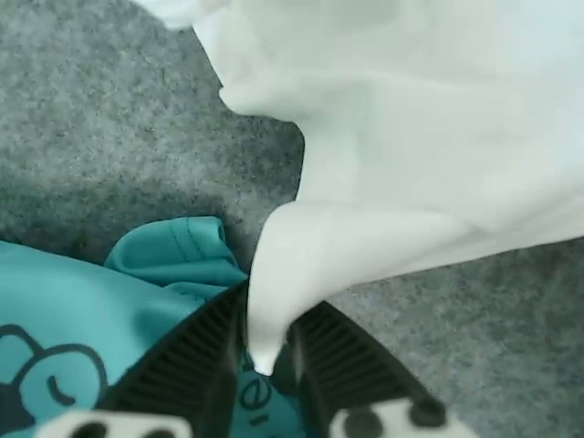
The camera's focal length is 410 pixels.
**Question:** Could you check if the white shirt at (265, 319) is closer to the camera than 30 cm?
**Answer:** Yes.

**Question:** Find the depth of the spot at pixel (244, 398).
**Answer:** ~12.9 cm.

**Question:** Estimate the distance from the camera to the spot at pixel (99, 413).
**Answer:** ~7.5 cm.

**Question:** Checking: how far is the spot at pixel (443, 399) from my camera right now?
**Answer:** ~17.6 cm.

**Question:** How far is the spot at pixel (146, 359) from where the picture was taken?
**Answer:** ~9.1 cm.

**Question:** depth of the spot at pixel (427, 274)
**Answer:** ~16.0 cm.

